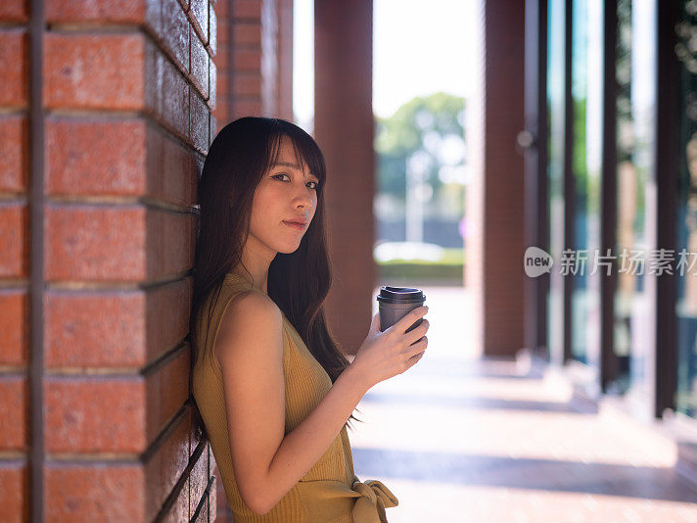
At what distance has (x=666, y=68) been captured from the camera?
422 cm

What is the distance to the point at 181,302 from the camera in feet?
3.33

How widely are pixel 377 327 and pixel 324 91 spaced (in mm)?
6655

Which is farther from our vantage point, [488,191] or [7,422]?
[488,191]

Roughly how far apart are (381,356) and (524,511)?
90.7 inches

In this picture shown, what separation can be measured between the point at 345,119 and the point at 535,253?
9.02 ft

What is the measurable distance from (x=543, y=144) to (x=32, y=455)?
271 inches

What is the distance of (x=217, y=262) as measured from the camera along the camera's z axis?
1.21 m

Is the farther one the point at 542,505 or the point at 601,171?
the point at 601,171

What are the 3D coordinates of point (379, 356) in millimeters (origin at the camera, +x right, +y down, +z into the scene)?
(58, 179, 1169)

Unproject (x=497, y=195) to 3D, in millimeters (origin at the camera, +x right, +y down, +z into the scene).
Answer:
(1827, -809, 7645)

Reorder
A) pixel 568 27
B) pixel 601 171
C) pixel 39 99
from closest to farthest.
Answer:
pixel 39 99 → pixel 601 171 → pixel 568 27

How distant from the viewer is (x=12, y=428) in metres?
0.74

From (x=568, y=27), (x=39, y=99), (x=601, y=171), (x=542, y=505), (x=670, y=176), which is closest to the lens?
(x=39, y=99)

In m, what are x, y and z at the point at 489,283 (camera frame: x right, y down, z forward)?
(1.73, 0.27, 7.63)

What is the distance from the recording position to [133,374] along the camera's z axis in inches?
30.2

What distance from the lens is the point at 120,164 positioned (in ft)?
2.46

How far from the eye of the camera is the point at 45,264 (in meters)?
0.75

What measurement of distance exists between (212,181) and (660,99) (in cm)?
396

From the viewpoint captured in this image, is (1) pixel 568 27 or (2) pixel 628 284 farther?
(1) pixel 568 27

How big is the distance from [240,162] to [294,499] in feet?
2.20

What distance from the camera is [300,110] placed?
772cm

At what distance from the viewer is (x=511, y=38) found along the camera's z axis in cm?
759
